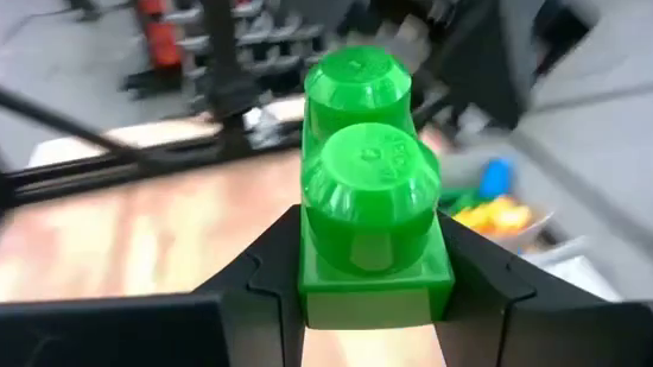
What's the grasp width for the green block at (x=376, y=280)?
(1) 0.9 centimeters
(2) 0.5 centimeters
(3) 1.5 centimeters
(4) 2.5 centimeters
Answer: 4
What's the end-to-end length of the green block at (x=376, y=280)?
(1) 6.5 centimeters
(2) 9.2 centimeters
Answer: 1
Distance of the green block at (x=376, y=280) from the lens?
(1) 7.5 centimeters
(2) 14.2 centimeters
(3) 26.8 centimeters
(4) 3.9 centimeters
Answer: 1
